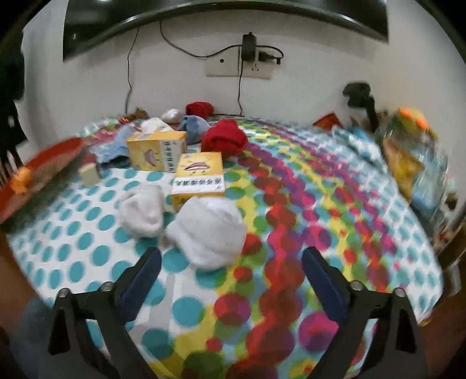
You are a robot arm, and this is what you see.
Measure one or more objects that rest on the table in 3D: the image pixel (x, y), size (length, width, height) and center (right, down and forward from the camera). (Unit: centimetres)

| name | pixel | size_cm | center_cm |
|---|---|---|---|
| white sock | [211, 232] | [5.2, 4.2, 4.7] | [-1.9, 3.7, 12.9] |

